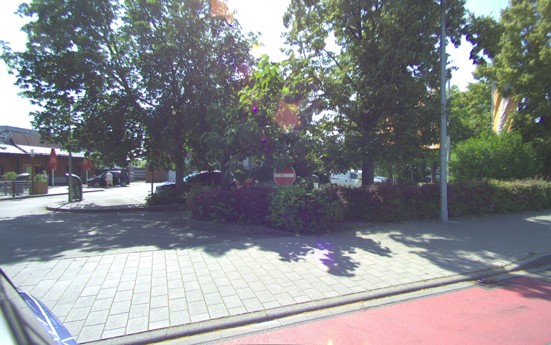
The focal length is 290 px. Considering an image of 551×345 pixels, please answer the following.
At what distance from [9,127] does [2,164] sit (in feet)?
17.9

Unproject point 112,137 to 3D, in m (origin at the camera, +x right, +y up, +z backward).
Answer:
(-7.64, 1.60, -13.79)

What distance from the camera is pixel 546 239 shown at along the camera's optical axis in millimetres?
5894

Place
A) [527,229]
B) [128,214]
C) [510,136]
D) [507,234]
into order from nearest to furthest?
[507,234] < [527,229] < [128,214] < [510,136]

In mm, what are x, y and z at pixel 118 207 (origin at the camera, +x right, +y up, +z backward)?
(-6967, -1594, -13078)

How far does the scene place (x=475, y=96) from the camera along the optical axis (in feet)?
53.9

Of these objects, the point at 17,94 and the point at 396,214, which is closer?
the point at 396,214

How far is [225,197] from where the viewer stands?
744 cm

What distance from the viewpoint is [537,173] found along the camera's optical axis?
1189 cm

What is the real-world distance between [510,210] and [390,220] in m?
5.00

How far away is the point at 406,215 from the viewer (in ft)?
24.9

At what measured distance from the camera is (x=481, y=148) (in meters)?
12.6

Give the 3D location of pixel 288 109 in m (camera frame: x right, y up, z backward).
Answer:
(0.53, 1.84, -8.84)

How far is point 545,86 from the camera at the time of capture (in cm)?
1313

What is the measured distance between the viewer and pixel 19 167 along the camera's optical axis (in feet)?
93.8

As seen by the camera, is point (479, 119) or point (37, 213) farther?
point (479, 119)

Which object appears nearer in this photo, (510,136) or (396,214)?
(396,214)

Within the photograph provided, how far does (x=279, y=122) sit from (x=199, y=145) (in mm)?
6586

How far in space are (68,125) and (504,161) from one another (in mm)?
18864

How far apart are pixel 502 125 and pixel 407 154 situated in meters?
9.48

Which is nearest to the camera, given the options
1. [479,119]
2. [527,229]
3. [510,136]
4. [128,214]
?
[527,229]

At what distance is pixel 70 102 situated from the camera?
10555mm

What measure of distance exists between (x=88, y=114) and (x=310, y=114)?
9.86m
